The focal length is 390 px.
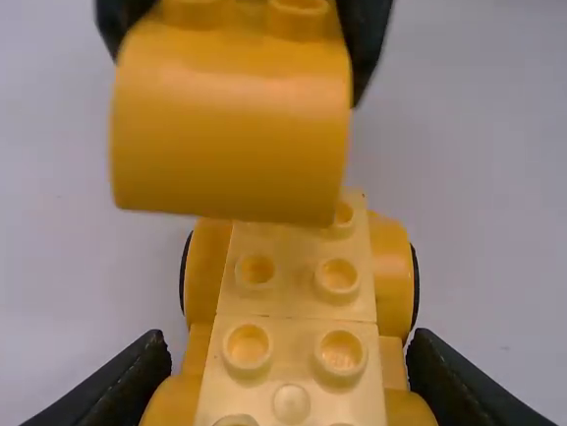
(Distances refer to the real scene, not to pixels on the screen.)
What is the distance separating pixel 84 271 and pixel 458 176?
14.5cm

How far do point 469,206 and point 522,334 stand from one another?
5.3 centimetres

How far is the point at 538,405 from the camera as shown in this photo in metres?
0.095

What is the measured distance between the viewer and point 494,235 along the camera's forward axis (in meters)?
0.136

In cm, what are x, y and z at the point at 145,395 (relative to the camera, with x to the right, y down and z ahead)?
(-2.9, 3.8, 8.0)

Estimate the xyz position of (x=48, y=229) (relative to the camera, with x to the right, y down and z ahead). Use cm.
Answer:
(-8.7, 0.6, 14.0)

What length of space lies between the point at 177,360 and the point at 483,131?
0.528 ft

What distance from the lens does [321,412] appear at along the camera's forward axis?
2.49 inches

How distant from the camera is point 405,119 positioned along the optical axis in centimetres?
18.3

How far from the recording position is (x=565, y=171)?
158mm

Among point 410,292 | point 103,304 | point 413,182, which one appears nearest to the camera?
point 410,292

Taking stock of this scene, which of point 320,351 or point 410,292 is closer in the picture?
point 320,351

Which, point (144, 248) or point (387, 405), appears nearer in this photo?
point (387, 405)

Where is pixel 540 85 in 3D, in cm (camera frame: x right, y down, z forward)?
(13.7, -6.8, 20.2)

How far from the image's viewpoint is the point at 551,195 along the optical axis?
14.9cm

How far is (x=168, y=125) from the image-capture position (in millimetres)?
50

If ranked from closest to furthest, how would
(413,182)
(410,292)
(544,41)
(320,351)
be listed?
(320,351), (410,292), (413,182), (544,41)

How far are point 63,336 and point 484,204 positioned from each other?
0.151 meters

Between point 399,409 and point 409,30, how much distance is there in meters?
0.245

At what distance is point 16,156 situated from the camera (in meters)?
0.168

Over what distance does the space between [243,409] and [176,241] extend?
82 mm

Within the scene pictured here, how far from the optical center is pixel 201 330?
8.8 cm
